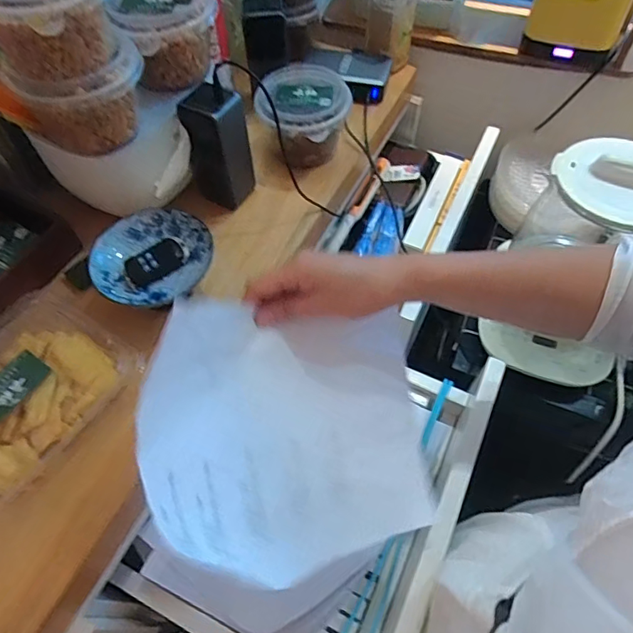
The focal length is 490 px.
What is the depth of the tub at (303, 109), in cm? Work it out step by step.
Edge pixels: (303, 62), (303, 169)
True size: about 13.5 cm
Size in the image = 169 - 62 = 107 px
Depth = focal length * true size / size in the image = 490 * 13.5 / 107 = 61.8 cm
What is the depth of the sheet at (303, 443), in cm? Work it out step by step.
Edge pixels: (136, 447), (421, 449)
True size: about 22.2 cm
Size in the image = sqrt((421 - 136)^2 + (449 - 447)^2) = 285 px
Depth = focal length * true size / size in the image = 490 * 22.2 / 285 = 38.2 cm
